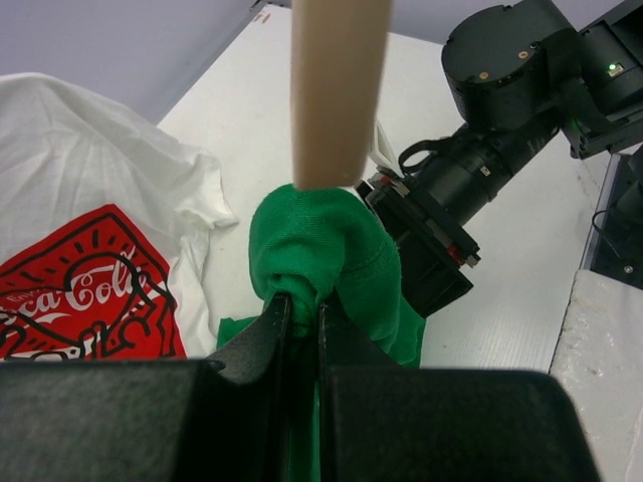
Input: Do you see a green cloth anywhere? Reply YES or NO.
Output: YES.
